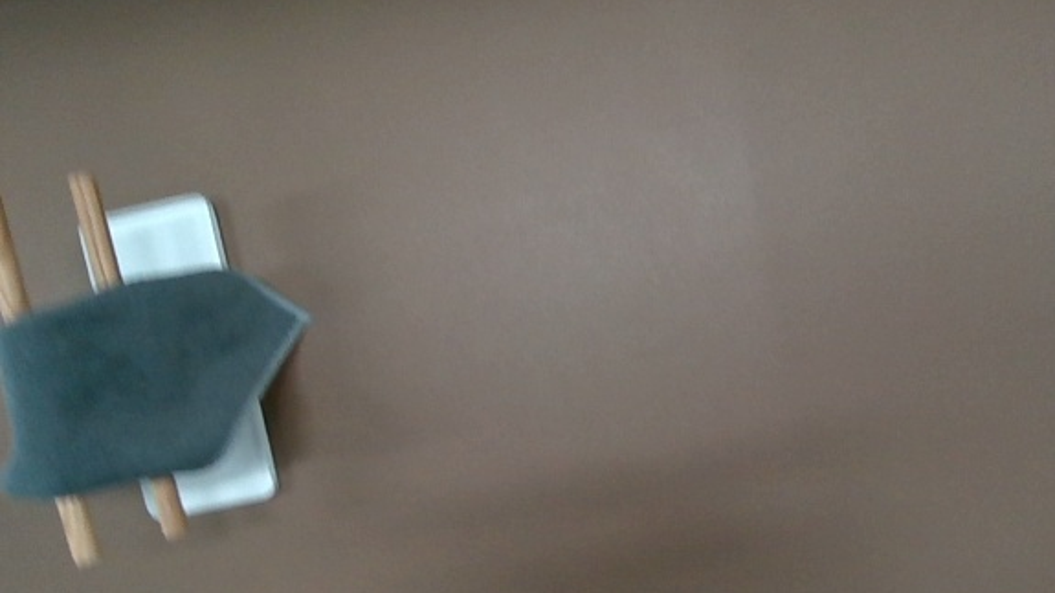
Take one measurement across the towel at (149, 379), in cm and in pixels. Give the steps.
Real span ~ 12.4 cm
Opposite edges: (130, 285), (168, 473)
Span in pixels = sqrt((168 - 130)**2 + (473 - 285)**2) = 192 px
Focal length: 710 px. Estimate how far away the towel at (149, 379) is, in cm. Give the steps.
Depth = focal length * real span / span in pixels = 710 * 12.4 / 192 = 45.9 cm
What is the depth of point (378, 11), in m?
0.54
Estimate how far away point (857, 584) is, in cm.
55.5
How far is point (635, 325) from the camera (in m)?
0.55
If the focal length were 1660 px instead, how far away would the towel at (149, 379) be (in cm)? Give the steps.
Depth = focal length * real span / span in pixels = 1660 * 12.4 / 192 = 107.2 cm
